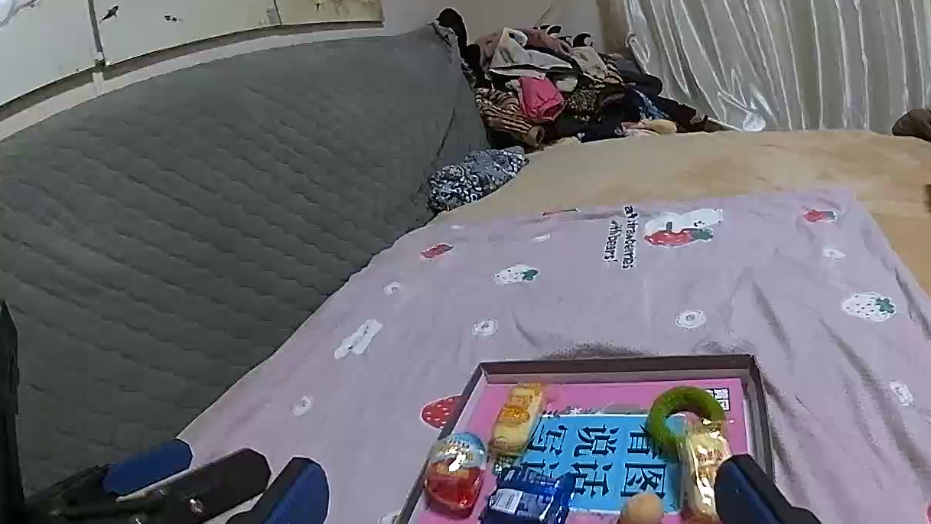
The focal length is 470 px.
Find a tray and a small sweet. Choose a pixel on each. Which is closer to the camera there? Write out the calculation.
Tray: pixel (590, 430), depth ≈ 45.1 cm
Small sweet: pixel (530, 502), depth ≈ 36.6 cm
Compare the depths: 36.6 < 45.1
Closer to the camera: small sweet
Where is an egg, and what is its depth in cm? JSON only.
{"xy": [641, 516], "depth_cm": 32.8}
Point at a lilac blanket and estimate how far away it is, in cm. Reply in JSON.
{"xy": [892, 440], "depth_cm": 32.1}
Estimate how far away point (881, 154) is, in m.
0.972
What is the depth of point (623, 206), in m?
0.925
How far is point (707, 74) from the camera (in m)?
2.047
